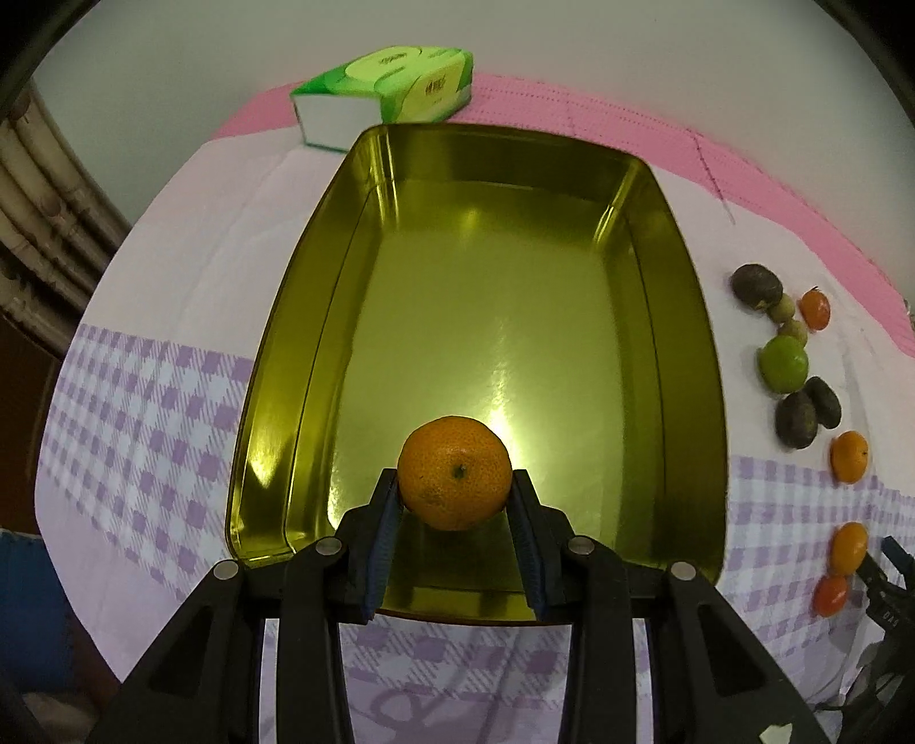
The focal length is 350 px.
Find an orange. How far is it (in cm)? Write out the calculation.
Pixel: (452, 466)
Edges: (400, 493), (507, 453)
Span in the image = sqrt((507 - 400)^2 + (493 - 453)^2) = 114 px
Actual span ≈ 3.7 cm
Distance = focal length * actual span / span in the image = 350 * 3.7 / 114 = 11.4 cm
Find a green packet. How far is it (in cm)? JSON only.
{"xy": [386, 97], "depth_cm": 17.1}
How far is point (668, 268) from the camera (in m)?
0.15
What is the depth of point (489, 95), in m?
0.27
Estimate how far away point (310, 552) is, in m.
0.07
